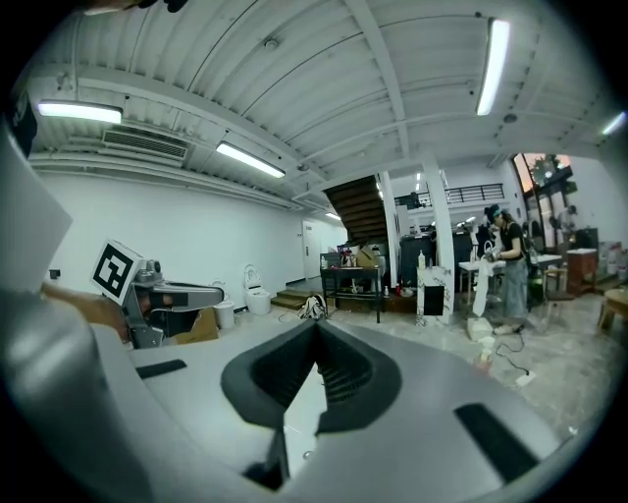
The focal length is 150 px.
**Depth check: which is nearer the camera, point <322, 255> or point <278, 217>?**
point <322, 255>

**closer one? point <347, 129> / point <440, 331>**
point <440, 331>

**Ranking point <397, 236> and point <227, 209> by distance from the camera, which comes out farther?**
point <397, 236>

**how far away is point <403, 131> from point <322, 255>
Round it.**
around 2.7 meters

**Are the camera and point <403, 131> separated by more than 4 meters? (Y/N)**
N

